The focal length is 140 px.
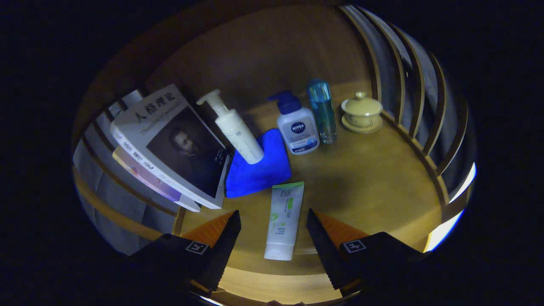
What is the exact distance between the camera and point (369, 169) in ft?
0.639

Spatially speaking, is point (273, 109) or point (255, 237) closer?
point (255, 237)

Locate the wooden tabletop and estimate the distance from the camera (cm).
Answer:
(374, 182), 17.6 cm

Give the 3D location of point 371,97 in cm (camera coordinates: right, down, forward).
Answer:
(23.0, -17.1, 24.5)

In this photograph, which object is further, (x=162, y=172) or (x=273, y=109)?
(x=273, y=109)

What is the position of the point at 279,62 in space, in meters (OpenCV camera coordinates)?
(0.006, -0.214, 0.208)

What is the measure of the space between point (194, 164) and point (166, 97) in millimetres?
157

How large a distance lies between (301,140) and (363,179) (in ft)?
0.429

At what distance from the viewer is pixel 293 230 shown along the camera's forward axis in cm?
17.6

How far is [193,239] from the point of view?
7.5 centimetres

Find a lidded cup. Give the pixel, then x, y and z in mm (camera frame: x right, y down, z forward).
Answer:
[361, 111], at (158, -99, 206)

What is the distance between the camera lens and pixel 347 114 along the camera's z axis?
241 mm

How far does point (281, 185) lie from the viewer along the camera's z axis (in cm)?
23.9

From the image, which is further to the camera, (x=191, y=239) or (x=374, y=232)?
(x=374, y=232)

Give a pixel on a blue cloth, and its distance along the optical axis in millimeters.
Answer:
(259, 165), 266 millimeters

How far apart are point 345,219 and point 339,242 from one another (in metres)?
0.104

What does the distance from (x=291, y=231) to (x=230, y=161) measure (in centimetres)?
23.2

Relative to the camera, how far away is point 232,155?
342 millimetres

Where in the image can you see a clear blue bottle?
(322, 111)

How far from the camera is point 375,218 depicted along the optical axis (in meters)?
0.140

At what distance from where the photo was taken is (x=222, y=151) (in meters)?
0.314
